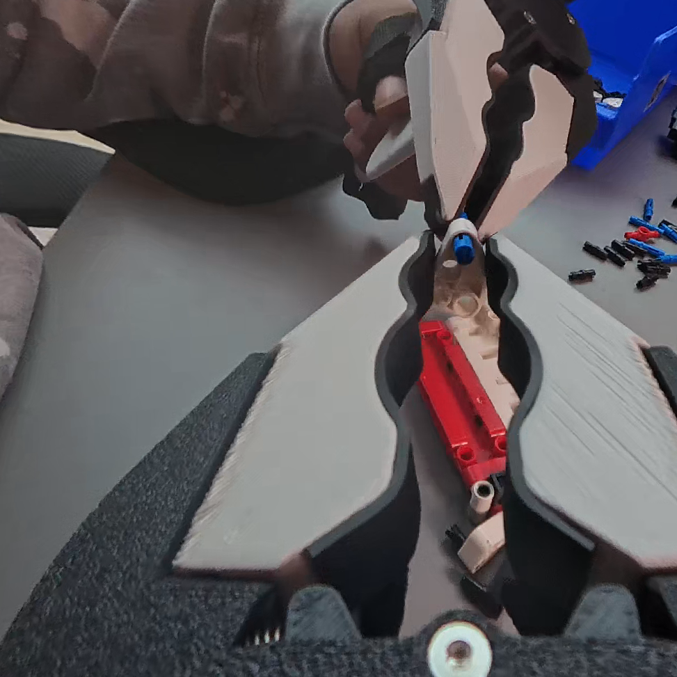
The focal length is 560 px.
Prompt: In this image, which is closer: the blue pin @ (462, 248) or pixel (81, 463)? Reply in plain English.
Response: That's the blue pin @ (462, 248).

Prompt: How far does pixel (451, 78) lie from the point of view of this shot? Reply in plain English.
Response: Its depth is about 15.3 cm.

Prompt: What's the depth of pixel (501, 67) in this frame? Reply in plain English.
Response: I'd estimate 20.7 cm.

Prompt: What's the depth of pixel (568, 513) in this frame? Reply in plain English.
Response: It's about 6.6 cm away.

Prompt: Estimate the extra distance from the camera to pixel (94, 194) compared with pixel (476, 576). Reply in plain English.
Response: 13.9 cm, approximately.

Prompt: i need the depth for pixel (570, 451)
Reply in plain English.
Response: 7.3 cm from the camera.

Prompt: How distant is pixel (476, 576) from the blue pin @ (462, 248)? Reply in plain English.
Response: Roughly 12.2 cm.

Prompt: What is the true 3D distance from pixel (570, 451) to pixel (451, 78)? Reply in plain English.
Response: About 12.1 cm.

